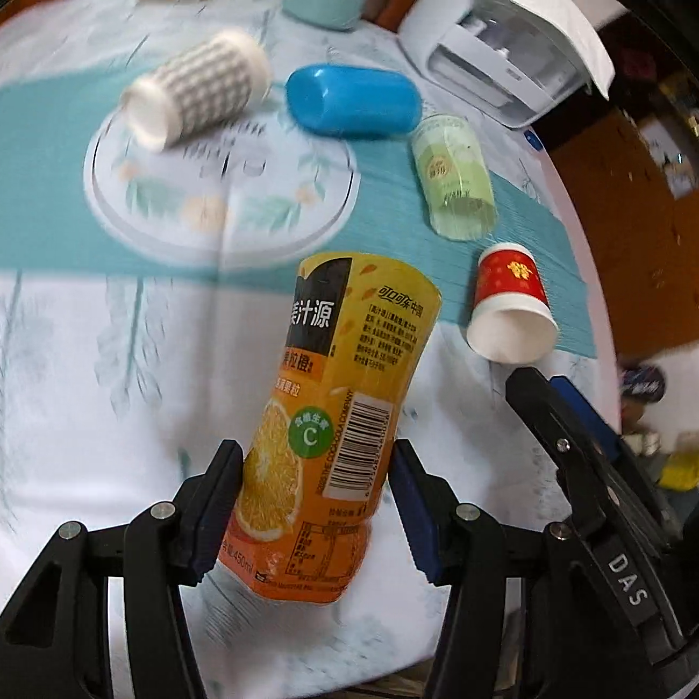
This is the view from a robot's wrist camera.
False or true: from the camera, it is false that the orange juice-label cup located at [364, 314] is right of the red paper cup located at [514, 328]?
true
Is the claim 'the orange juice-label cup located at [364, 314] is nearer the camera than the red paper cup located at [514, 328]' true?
yes
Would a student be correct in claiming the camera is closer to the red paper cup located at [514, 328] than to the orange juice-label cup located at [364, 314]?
no
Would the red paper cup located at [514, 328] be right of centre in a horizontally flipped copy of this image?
no
